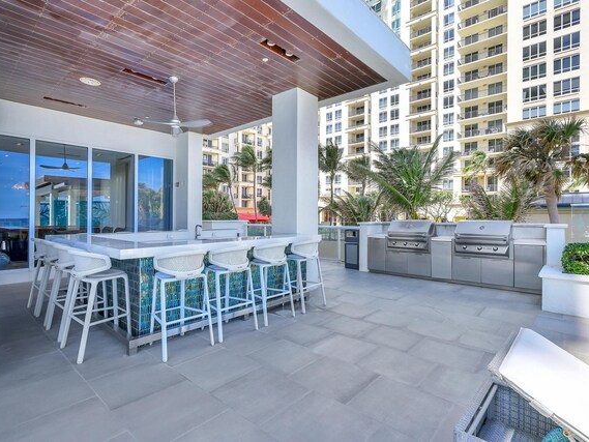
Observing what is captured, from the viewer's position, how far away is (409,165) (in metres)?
7.20

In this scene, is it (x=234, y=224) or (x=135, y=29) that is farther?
(x=234, y=224)

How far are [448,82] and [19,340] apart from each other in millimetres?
34856

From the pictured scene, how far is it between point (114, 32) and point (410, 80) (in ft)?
13.5

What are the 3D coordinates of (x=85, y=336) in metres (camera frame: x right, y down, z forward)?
(-1.82, 1.01, 2.75)

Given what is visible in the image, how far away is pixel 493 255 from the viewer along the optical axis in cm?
541

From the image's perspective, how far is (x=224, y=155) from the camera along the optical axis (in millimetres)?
34904

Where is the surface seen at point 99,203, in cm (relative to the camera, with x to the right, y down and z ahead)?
(-431, -39, 702)

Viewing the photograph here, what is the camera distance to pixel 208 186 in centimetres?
2469

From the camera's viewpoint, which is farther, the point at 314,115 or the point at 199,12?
the point at 314,115

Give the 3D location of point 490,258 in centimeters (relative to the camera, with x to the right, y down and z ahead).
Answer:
(336, 64, 547)

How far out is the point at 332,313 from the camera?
4.19 m

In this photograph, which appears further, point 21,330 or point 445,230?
point 445,230

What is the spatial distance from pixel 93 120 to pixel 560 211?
13.4 metres

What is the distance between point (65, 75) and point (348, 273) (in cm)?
605

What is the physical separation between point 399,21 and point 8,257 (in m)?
39.3

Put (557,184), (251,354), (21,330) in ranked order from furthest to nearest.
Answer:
(557,184), (21,330), (251,354)

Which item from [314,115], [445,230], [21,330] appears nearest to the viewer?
[21,330]

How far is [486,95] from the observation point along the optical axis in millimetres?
27677

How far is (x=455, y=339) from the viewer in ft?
10.8

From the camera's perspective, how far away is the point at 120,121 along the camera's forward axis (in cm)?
697

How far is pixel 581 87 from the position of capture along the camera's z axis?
21171 mm

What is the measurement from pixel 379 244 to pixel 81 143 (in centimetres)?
668
